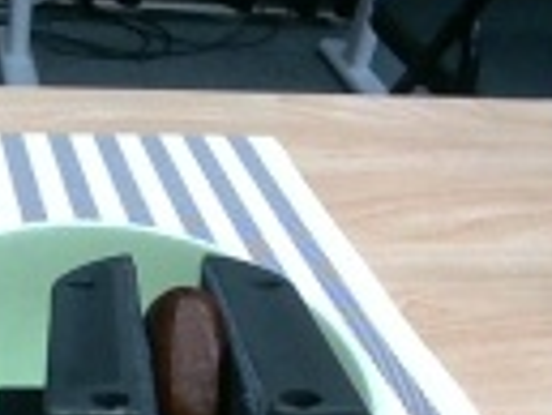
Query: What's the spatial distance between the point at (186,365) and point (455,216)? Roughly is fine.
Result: approx 37 cm
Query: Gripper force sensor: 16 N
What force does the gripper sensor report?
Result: 16 N
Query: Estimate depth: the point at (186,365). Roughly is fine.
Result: 9 cm, roughly.
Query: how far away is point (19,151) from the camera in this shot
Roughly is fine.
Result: Roughly 42 cm.
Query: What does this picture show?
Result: A gripper's two dark fingers are around a brown object over a pale green dish on a striped mat, on a light wooden table.
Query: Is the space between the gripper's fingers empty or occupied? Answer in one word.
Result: Occupied
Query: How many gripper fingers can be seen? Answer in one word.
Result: Two
